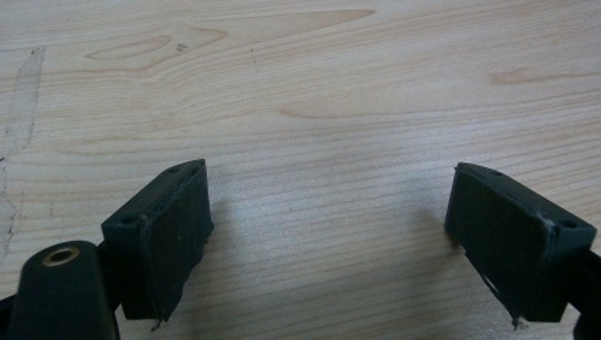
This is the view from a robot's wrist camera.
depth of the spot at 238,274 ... 9.8 cm.
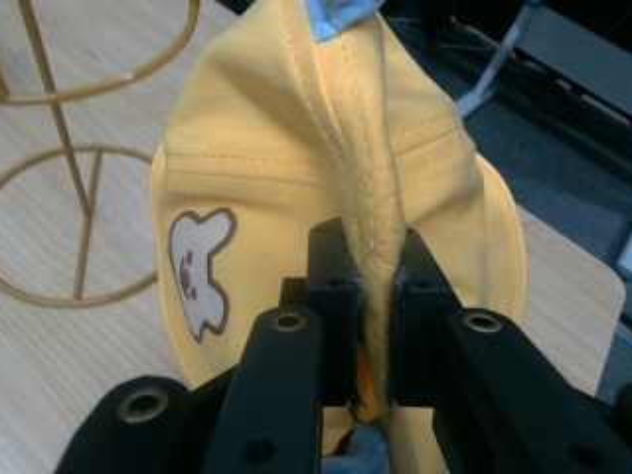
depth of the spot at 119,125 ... 40.8 cm.
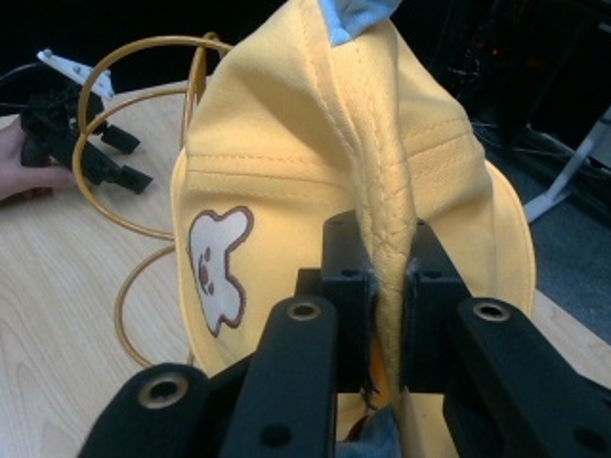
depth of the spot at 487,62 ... 176.0 cm.
